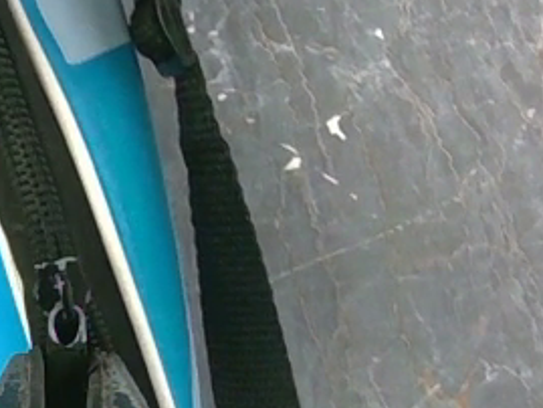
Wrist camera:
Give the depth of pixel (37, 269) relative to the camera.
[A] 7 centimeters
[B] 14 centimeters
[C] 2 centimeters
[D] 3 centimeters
[B]
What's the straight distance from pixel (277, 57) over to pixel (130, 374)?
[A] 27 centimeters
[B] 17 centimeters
[A]
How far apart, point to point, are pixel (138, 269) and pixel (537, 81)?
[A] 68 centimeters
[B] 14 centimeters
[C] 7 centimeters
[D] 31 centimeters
[D]
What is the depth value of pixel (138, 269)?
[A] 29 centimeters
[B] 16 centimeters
[B]
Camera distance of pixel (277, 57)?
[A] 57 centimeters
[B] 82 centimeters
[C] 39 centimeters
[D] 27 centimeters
[C]
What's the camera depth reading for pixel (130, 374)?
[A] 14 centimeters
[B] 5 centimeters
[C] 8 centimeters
[A]
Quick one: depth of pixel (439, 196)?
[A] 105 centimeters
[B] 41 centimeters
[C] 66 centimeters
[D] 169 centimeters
[B]
